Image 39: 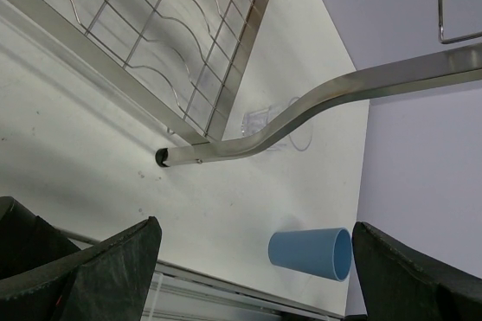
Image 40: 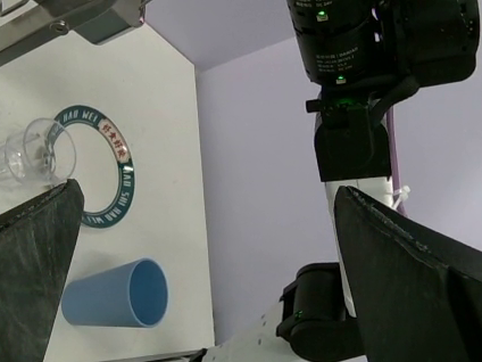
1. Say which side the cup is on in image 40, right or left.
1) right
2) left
2)
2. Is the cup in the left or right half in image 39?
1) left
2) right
2)
